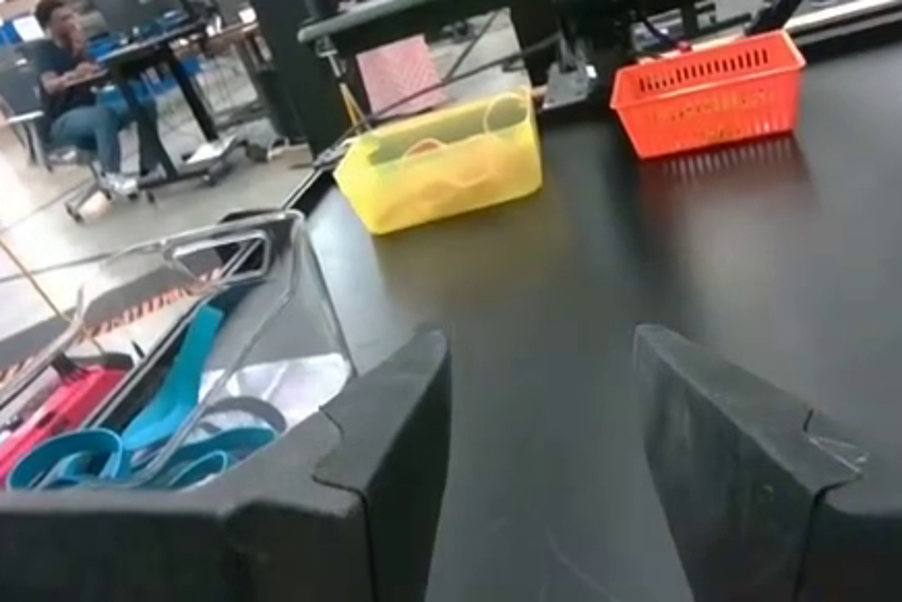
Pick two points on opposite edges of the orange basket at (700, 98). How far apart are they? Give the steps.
Real size ≈ 14.1 cm
Opposite edges: (619, 117), (799, 77)
Size in the image = √((799 - 619)² + (117 - 77)²) = 184 px
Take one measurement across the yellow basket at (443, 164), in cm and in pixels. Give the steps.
Real size ≈ 18.1 cm
Opposite edges: (341, 191), (537, 138)
Size in the image = √((537 - 341)² + (191 - 138)²) = 203 px
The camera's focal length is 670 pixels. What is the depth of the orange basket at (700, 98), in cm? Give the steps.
Depth = focal length × real size / size in the image = 670 × 14.1 / 184 = 51.3 cm
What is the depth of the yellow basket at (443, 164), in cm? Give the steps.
Depth = focal length × real size / size in the image = 670 × 18.1 / 203 = 59.7 cm
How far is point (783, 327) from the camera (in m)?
0.347
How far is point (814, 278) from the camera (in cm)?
37.5
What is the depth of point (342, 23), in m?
1.121
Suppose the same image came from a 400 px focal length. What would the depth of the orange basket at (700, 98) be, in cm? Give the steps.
Depth = focal length × real size / size in the image = 400 × 14.1 / 184 = 30.7 cm
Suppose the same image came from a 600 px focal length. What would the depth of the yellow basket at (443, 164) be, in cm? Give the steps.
Depth = focal length × real size / size in the image = 600 × 18.1 / 203 = 53.5 cm
